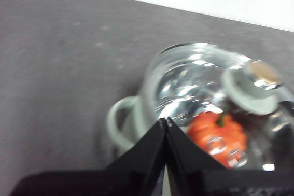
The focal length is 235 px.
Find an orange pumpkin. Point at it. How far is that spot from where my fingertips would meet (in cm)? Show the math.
Where the fingertips would meet: pixel (164, 125), depth ≈ 13.3 cm
Orange pumpkin: pixel (217, 134), depth ≈ 29.9 cm
Forward = object depth - fingertip depth = 29.9 - 13.3 = 16.6 cm
Right of the fingertips ≈ 6.7 cm
Down from the fingertips ≈ 4.6 cm
Straight-line distance = √(forward² + right² + down²) = √(16.6² + 6.7² + 4.6²) = 18.5 cm
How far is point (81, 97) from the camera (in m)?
0.41
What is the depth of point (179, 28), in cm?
72.6
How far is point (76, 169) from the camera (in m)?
0.32
